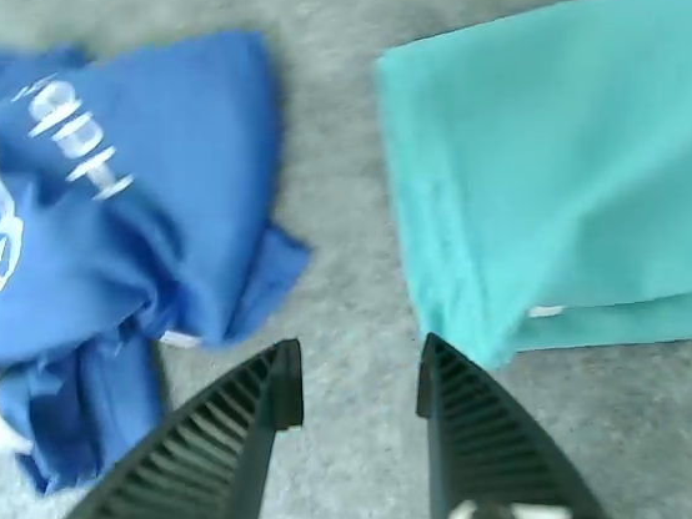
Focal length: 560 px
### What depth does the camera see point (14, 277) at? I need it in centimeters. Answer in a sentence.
Relative to the camera, point (14, 277) sits at a depth of 22.6cm.

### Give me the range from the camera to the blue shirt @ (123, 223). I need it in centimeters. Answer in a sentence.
In camera coordinates, the blue shirt @ (123, 223) has a depth of 22.9cm.

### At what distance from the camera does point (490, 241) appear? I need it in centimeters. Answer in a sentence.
Point (490, 241) is at a depth of 25.2cm.

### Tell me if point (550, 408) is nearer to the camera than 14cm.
no

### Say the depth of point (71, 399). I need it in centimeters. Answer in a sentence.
From the viewpoint of this photo, point (71, 399) is 25.9cm away.

